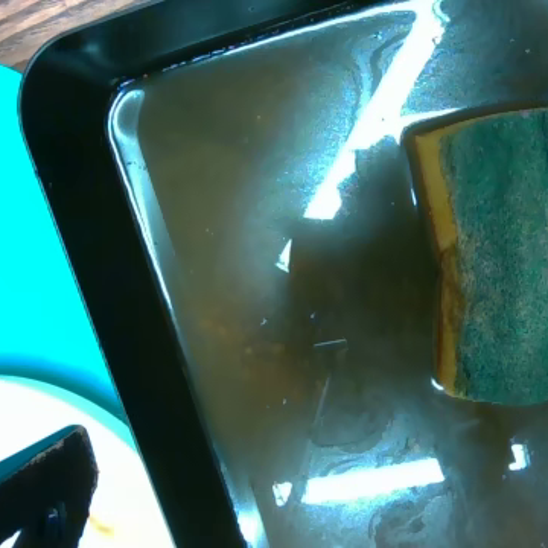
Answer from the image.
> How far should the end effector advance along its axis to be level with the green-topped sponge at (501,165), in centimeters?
7.9 centimeters
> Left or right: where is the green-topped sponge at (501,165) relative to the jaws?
Right
